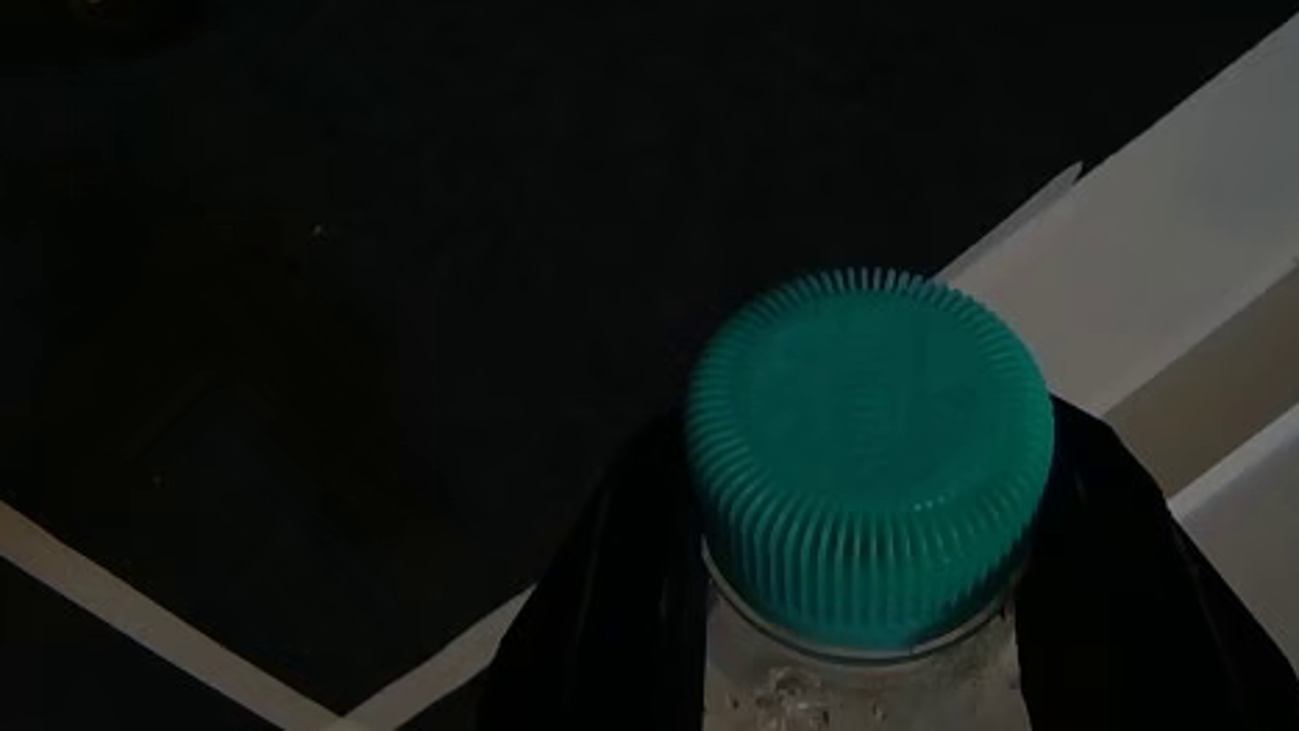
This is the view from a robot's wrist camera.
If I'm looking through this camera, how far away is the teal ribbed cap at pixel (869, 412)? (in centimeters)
About 8.4 centimeters.
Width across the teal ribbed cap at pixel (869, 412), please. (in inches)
About 1.1 inches.
